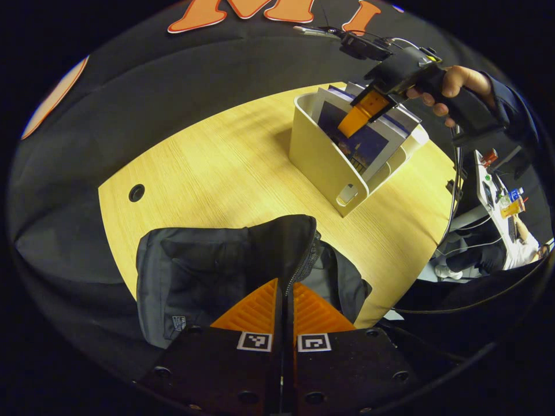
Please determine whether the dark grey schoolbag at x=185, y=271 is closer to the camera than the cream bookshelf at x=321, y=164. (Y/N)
Y
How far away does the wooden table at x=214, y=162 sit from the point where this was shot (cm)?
The camera is 47.6cm from the wooden table at x=214, y=162.
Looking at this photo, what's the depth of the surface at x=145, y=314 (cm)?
I'd estimate 23.5cm.
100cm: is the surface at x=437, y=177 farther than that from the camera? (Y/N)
N
